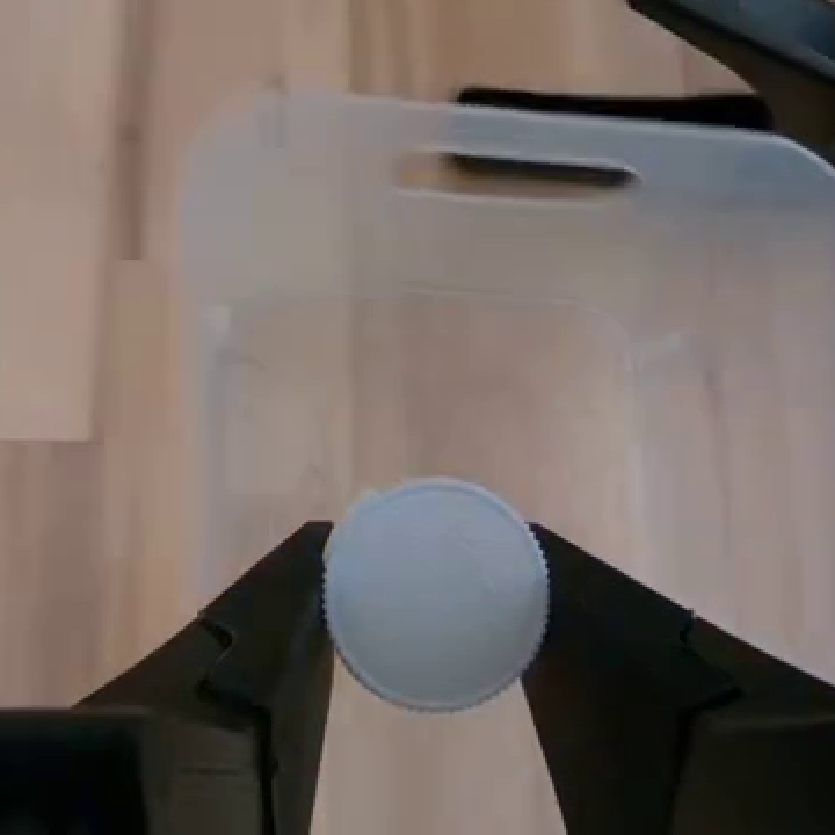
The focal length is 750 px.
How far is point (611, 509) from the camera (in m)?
0.226
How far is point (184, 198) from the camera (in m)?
0.221
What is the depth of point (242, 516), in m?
0.208
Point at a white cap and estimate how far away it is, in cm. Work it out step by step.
Pixel: (432, 590)
Edges: (436, 478), (436, 713)
Size in pixels = 713 - 478 = 235 px
Actual size: about 2.5 cm
Depth = focal length * actual size / size in pixels = 750 * 2.5 / 235 = 8.0 cm
